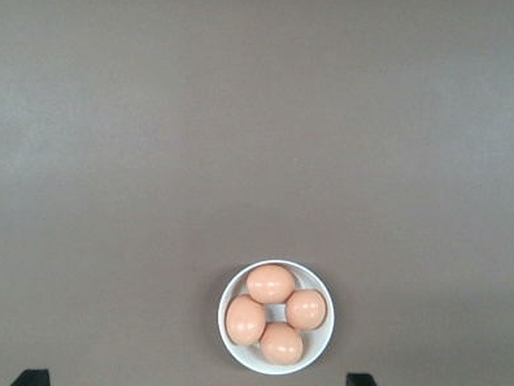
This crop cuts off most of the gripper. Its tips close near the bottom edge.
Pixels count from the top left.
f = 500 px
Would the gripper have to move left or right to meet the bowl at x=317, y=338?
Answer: Right
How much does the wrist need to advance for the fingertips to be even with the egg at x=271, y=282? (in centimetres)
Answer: 35.0 cm
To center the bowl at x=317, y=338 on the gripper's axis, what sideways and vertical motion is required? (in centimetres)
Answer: 10.1 cm right / 12.7 cm down
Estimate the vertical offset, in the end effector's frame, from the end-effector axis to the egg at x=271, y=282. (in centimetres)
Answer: 6.6 cm down
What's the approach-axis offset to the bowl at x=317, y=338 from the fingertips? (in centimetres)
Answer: 35.2 cm
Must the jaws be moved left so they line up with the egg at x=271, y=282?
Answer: No
